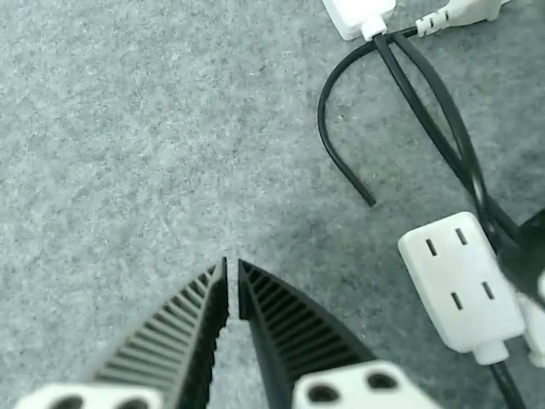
Find the distance between the spot at x=392, y=287 and the camera. Roughly is fine. Use a full sentence. The z-distance from the camera to the spot at x=392, y=287 is 169 mm.
Camera-wise, the spot at x=471, y=217 or the spot at x=404, y=83, which is closer? Use a full sentence. Out of the spot at x=471, y=217 and the spot at x=404, y=83, closest to the camera is the spot at x=471, y=217.
Can you tell how far the spot at x=533, y=190 is from the camera? Roughly is fine. Use a full sentence. The picture puts the spot at x=533, y=190 at a depth of 169 mm.
Which is closer: the spot at x=279, y=148, the spot at x=65, y=75? Use a full sentence. Checking the spot at x=279, y=148 against the spot at x=65, y=75, the one with less depth is the spot at x=279, y=148.
Depth to the spot at x=529, y=170, please. Roughly is fine. Use a full sentence. The range from the camera to the spot at x=529, y=170 is 171 mm.
I want to know how far the spot at x=471, y=217 is from the spot at x=529, y=170. Roughly is fine. Use a full sentence. The Euclidean distance from the spot at x=471, y=217 to the spot at x=529, y=170 measures 47 mm.
